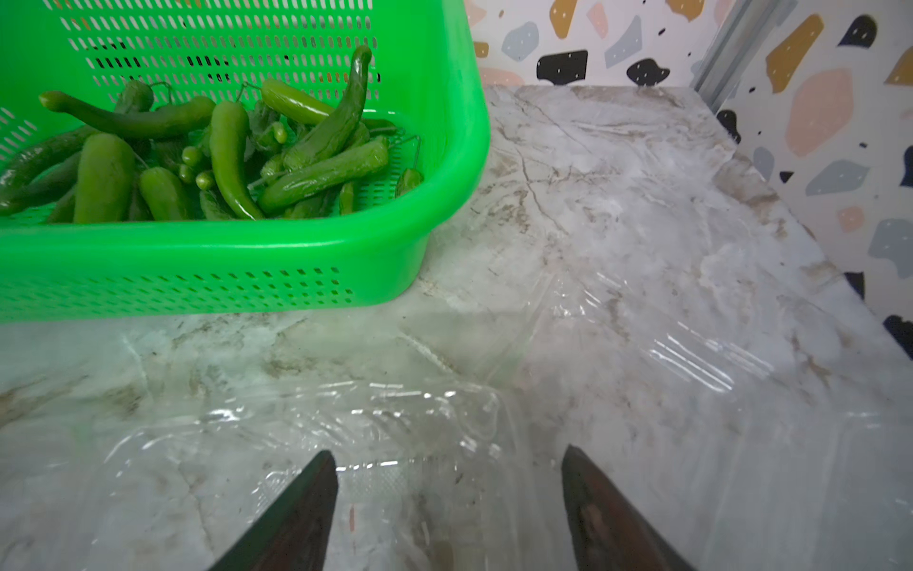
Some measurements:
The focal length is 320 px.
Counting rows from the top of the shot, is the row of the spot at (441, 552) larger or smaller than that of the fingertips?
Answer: larger
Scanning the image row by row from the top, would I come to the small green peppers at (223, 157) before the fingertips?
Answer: yes
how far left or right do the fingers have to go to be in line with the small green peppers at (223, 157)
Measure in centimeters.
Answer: left: 14.9 cm
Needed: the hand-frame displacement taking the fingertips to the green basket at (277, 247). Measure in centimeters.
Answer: left: 5.7 cm, up: 5.1 cm and forward: 3.4 cm
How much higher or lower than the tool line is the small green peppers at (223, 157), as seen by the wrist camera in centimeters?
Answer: up: 6.3 cm
